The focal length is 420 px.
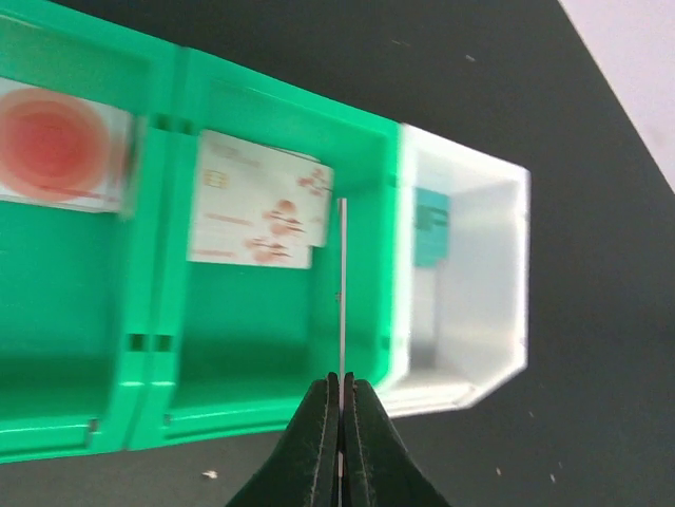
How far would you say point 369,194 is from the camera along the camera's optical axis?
0.238m

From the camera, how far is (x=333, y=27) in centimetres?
31.1

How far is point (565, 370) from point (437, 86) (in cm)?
32.8

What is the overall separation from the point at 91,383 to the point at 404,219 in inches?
7.35

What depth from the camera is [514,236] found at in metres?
0.293

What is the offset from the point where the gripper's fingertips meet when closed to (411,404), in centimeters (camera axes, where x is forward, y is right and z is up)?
(18.5, 4.9, -6.6)

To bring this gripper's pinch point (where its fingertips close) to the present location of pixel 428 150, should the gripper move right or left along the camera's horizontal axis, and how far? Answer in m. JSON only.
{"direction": "right", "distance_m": 0.054}

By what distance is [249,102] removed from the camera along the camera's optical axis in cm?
20.2

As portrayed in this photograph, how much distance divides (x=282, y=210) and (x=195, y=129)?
89mm

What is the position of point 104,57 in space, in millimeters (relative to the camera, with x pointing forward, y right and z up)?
(166, -94, 80)

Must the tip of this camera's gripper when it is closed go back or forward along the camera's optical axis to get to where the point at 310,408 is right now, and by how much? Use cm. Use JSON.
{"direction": "back", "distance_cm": 2.1}

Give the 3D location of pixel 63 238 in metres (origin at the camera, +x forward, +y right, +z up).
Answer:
(0.209, -0.140, 0.010)

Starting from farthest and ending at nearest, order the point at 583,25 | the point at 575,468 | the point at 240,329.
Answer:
the point at 583,25 → the point at 575,468 → the point at 240,329

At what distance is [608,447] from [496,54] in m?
0.463

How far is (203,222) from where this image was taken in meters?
0.231

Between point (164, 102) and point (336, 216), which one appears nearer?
point (164, 102)

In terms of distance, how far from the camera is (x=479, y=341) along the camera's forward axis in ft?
1.010

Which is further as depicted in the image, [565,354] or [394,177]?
[565,354]

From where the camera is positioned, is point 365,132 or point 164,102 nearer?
point 164,102

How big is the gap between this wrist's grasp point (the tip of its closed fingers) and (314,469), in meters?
0.040

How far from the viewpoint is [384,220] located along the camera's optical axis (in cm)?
22.6

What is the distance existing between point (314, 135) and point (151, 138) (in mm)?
96

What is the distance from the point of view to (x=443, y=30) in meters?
0.374

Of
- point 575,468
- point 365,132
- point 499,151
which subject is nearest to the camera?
point 365,132

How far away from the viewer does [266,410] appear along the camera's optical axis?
219mm

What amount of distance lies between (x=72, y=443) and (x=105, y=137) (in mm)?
144

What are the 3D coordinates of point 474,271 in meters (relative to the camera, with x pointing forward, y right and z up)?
(0.319, 0.104, -0.012)
